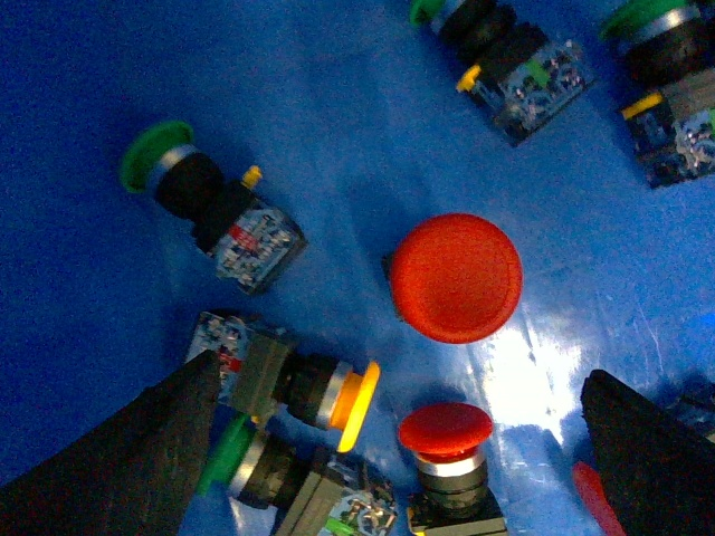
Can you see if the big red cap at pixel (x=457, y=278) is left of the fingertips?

no

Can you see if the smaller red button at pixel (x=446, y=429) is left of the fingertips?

no

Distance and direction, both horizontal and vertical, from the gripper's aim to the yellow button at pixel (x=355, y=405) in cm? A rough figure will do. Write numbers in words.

left one centimetre, then down six centimetres

